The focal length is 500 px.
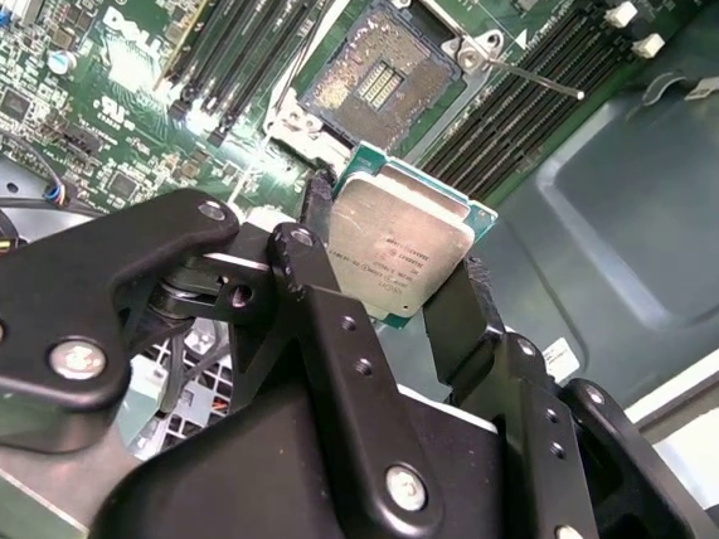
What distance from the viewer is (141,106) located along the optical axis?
0.23 m

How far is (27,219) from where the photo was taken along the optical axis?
28.2 cm

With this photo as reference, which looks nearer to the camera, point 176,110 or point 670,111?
point 670,111

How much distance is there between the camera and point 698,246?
16.8 centimetres

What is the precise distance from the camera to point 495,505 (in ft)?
0.25

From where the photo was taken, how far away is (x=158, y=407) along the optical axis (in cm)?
23.3

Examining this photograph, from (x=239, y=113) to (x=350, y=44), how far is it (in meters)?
0.06

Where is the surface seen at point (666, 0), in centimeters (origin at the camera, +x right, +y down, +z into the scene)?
(13.5, -11.8, 21.8)

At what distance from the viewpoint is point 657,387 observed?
13.9 cm

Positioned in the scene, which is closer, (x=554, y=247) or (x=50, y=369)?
(x=50, y=369)

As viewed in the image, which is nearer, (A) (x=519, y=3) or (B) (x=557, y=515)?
(B) (x=557, y=515)

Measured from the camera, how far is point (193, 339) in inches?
13.01

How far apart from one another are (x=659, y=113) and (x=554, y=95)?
4.5 cm

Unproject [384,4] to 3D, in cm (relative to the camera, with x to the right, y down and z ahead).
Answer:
(1.1, -11.3, 21.2)

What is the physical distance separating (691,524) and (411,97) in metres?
0.20

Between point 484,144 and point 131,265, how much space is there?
0.20m

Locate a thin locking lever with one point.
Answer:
(533, 77)

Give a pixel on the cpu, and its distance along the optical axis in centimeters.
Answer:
[401,231], 14.3 centimeters

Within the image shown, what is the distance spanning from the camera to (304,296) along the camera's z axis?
91 millimetres
